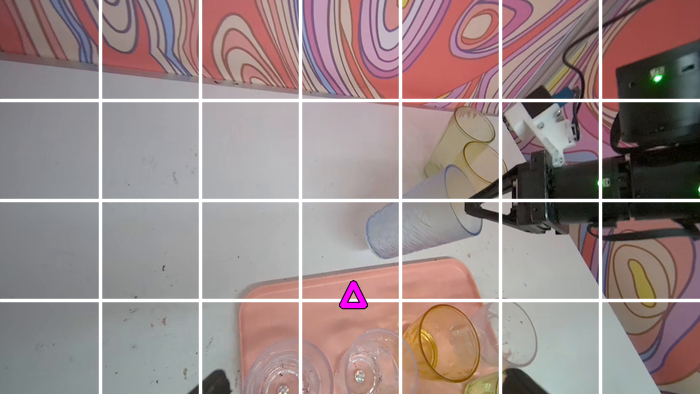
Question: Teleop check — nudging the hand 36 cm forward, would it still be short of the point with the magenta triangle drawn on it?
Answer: No

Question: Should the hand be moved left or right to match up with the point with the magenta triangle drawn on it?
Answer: left

